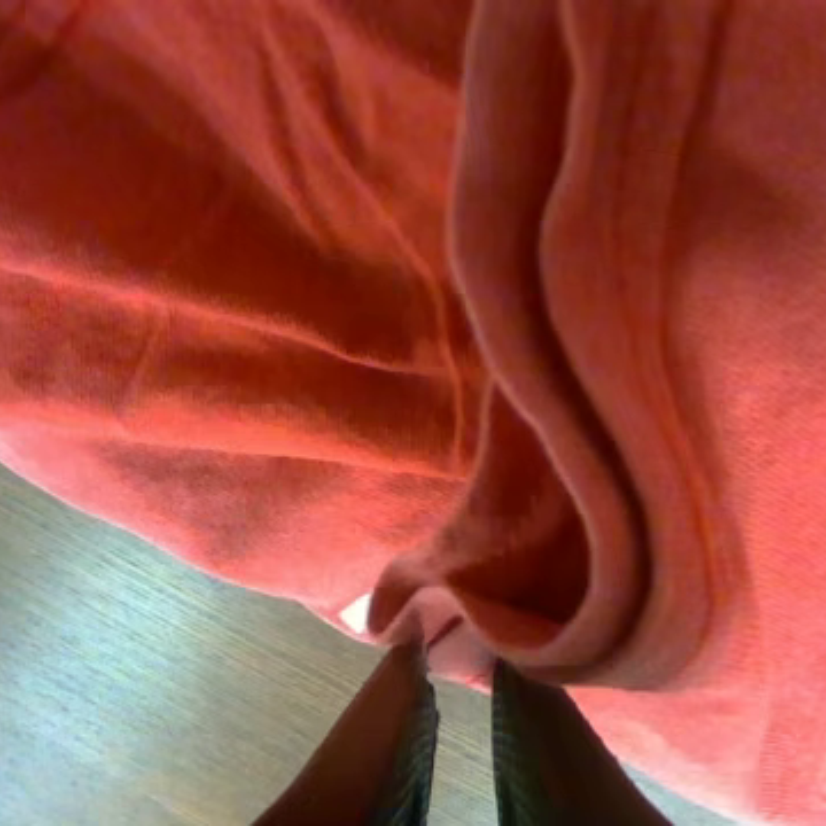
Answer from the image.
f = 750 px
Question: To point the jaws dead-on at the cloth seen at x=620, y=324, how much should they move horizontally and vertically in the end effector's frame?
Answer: right 19mm, up 44mm

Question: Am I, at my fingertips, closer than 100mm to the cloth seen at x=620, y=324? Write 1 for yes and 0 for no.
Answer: 1

